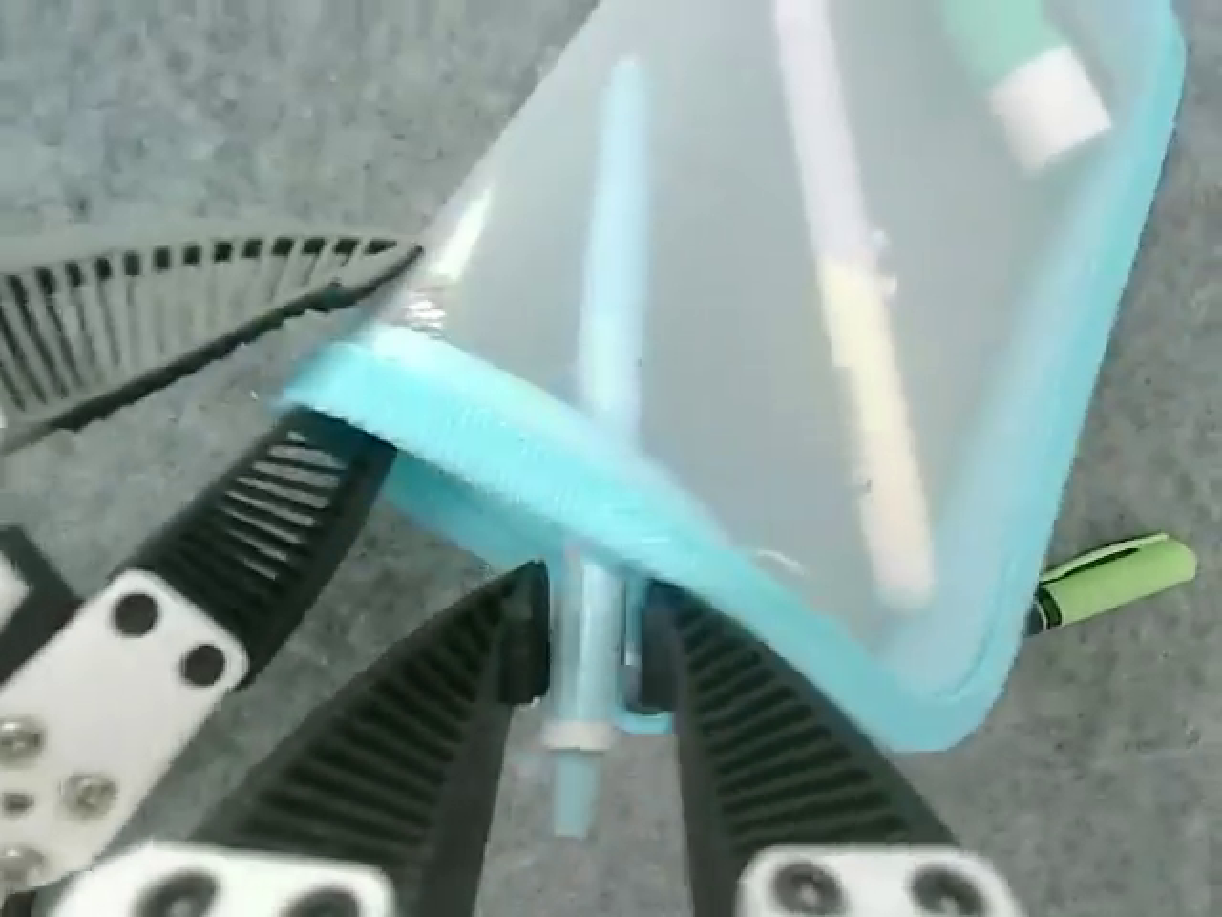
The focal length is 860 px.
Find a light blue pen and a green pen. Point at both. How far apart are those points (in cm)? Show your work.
Light blue pen: at (579, 734), depth ≈ 12.7 cm
Green pen: at (1117, 574), depth ≈ 24.1 cm
Gap across the image ≈ 14.4 cm
Depth gap = 24.1 - 12.7 = 11.4 cm
Distance = sqrt(gap across the image^2 + depth gap^2) = sqrt(14.4^2 + 11.4^2) = 18.4 cm
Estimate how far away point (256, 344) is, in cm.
22.6
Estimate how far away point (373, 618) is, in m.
0.23
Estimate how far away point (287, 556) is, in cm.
13.2
